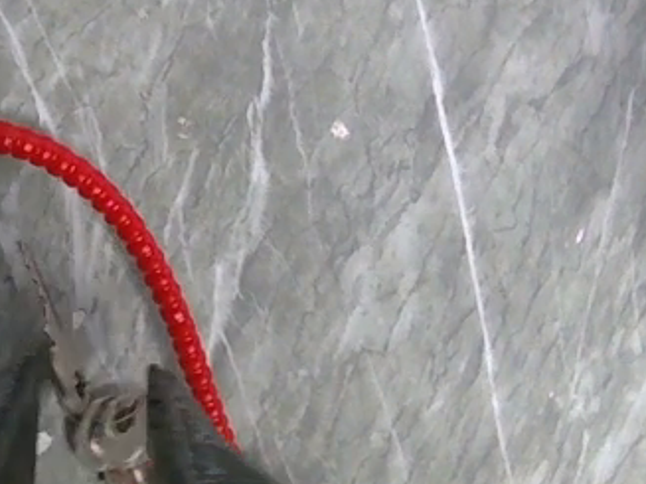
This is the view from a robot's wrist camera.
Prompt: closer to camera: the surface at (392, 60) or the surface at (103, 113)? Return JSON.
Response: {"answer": "surface at (103, 113)"}

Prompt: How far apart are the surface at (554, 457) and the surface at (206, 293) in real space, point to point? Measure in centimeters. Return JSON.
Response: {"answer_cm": 15.6}

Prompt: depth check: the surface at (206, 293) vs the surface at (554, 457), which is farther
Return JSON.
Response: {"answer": "surface at (554, 457)"}

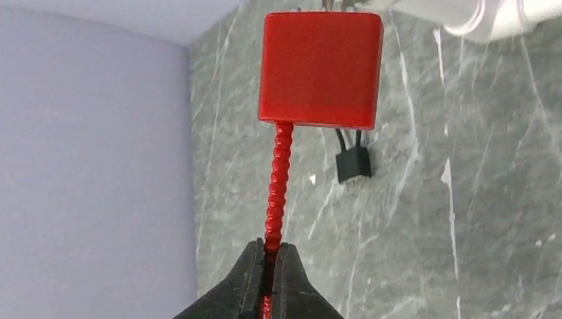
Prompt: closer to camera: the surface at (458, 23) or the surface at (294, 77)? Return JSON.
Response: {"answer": "surface at (294, 77)"}

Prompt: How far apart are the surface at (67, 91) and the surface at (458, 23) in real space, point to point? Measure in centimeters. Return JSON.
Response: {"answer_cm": 61.1}

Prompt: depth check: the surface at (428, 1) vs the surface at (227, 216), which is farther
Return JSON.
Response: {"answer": "surface at (227, 216)"}

